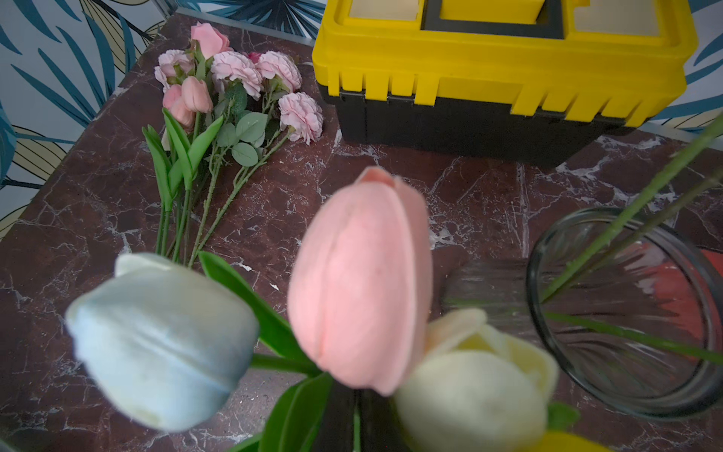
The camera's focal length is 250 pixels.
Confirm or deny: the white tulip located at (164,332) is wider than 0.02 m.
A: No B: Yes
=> B: Yes
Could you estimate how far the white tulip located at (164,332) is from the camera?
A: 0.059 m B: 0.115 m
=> A: 0.059 m
